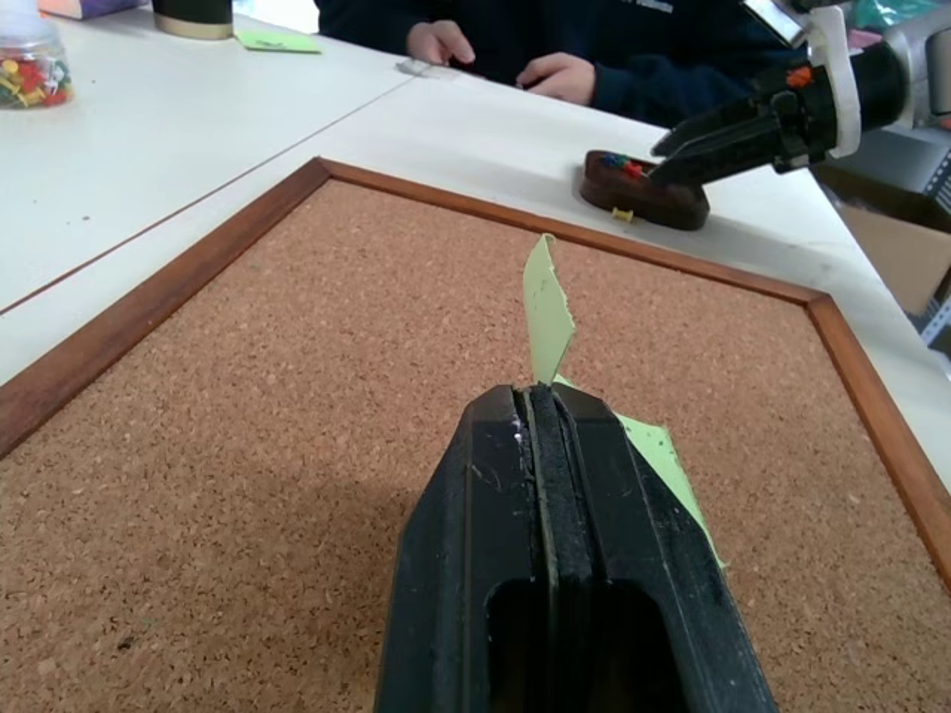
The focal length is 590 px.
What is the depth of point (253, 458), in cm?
16.0
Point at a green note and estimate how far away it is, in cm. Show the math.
Position in the image: (253, 37)
Edge pixels: (238, 39), (316, 43)
Span in the image = √((316 - 238)² + (43 - 39)²) = 78 px
True span ≈ 7.8 cm
Distance from the camera = focal length × true span / span in the image = 590 × 7.8 / 78 = 59.0 cm
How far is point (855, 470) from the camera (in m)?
0.21
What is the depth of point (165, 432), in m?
0.16
